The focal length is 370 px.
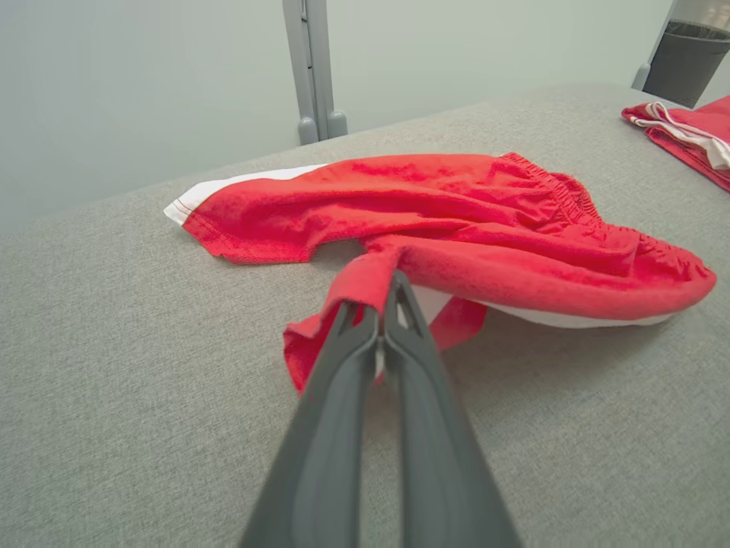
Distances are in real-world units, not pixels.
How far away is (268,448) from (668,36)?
1.470 meters

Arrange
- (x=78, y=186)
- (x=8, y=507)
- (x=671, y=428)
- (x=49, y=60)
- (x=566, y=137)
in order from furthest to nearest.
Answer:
(x=78, y=186), (x=49, y=60), (x=566, y=137), (x=671, y=428), (x=8, y=507)

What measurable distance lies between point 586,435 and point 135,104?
77.2 cm

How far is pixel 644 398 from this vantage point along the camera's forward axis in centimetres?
22.5

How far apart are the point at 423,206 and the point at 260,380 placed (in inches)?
6.45

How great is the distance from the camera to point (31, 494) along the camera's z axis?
7.43 inches

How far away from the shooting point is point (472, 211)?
0.268 m

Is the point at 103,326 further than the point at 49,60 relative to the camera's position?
No

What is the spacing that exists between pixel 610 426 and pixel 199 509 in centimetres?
23.2

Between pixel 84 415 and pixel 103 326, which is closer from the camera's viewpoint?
pixel 84 415

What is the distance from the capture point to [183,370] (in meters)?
0.233

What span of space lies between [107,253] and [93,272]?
22mm

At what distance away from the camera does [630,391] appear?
22.7cm

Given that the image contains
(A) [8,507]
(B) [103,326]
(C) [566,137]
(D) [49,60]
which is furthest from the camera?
(D) [49,60]

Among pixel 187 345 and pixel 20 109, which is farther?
pixel 20 109

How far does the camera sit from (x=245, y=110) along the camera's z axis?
2.350 feet

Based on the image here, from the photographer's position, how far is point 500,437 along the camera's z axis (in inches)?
8.21

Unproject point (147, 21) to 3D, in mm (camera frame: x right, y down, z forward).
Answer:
(-343, -399, 556)

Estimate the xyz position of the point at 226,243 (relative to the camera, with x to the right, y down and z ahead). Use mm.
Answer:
(-112, -25, 299)

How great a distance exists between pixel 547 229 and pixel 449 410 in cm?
25.6

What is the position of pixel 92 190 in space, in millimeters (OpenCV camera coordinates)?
(-512, -157, 679)

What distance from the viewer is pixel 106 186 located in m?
0.686

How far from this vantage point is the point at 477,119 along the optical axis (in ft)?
1.572
